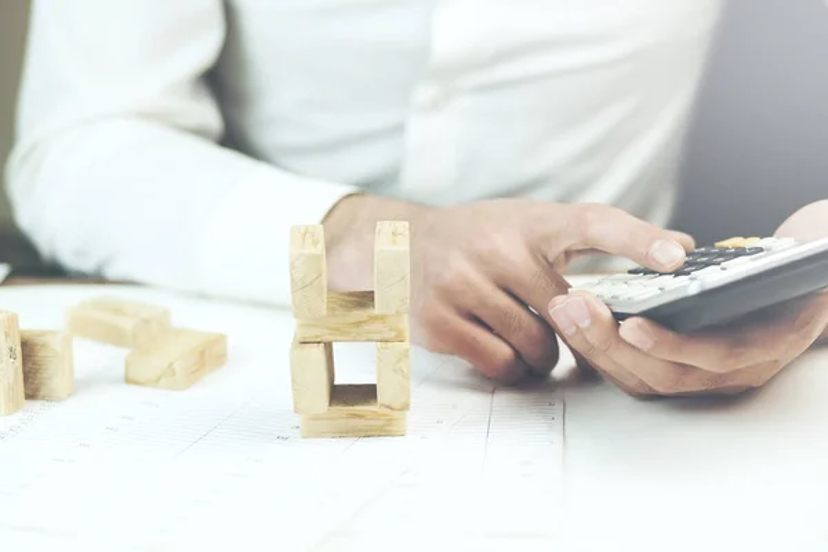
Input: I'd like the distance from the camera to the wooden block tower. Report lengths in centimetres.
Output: 57.8 cm
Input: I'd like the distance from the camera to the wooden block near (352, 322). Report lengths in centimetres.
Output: 57.8 cm
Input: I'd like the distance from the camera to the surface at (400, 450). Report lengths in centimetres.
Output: 57.6 cm
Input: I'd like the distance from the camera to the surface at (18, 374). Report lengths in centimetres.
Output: 63.1 cm
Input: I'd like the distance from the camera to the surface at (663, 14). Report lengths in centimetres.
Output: 86.7 cm
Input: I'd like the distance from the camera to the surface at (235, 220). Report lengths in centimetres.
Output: 81.4 cm
